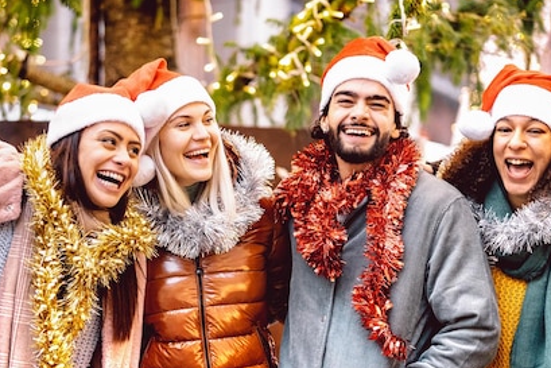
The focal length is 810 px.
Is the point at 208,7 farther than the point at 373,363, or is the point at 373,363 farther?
the point at 208,7

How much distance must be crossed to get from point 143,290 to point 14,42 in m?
2.56

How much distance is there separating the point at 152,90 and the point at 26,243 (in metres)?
0.67

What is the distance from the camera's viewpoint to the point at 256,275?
8.86 ft

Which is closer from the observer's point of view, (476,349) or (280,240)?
(476,349)

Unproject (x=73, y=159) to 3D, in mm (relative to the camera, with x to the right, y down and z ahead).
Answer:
(-625, -75, 2499)

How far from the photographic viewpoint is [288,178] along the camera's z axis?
9.13 ft

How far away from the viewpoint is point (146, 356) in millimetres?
2600

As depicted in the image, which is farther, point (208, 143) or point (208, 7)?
point (208, 7)

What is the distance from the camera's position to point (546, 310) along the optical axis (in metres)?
2.50

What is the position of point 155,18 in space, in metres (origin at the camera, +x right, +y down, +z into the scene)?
(-0.74, -1.03, 5.03)

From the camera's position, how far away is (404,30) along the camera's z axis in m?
3.16

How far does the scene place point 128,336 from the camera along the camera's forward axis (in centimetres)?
254

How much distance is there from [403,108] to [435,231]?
1.58ft

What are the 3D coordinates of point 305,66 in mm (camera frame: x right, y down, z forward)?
(165, -651, 4497)

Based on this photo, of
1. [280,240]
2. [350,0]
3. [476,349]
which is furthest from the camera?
[350,0]

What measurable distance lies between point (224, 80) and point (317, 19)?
676mm

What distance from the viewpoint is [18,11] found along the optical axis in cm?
451

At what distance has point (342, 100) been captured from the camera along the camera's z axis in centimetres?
270

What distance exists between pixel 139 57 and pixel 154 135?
233 centimetres

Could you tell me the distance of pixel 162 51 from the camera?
16.4 feet

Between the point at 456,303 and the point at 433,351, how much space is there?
0.16 metres

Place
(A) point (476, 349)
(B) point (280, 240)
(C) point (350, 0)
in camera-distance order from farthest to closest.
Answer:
(C) point (350, 0)
(B) point (280, 240)
(A) point (476, 349)
